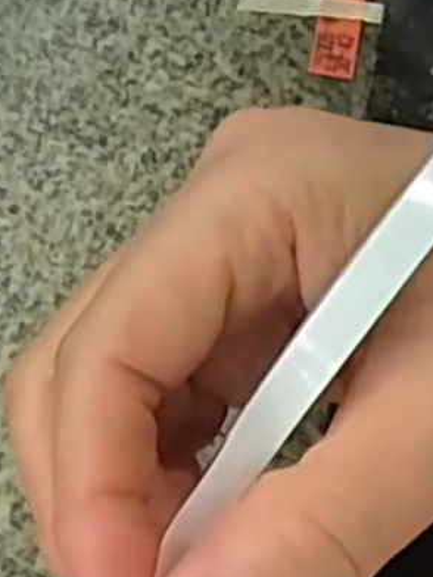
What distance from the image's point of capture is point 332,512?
0.141m

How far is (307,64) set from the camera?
0.342 m

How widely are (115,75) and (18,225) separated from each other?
0.222 ft

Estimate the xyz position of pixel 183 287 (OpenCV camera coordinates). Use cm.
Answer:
(-0.5, 0.0, 15.1)

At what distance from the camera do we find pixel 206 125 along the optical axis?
32.8cm

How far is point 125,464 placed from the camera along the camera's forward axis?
147 mm

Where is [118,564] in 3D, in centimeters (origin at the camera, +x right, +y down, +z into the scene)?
(-1.4, 4.0, 14.4)

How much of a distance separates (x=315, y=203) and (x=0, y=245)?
0.169 m

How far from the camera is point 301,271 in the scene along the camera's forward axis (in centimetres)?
15.7

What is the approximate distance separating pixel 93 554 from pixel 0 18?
0.256 meters

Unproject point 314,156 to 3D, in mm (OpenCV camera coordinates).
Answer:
(15, -20, 156)

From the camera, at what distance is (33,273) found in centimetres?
29.8

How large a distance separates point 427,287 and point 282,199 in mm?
26

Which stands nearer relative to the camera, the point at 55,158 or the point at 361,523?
the point at 361,523

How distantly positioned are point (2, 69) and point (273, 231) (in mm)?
214

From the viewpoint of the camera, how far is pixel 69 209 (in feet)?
1.015

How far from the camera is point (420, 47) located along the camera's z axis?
51.84 inches

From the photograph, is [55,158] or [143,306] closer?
[143,306]

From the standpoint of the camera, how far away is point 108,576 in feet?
0.470
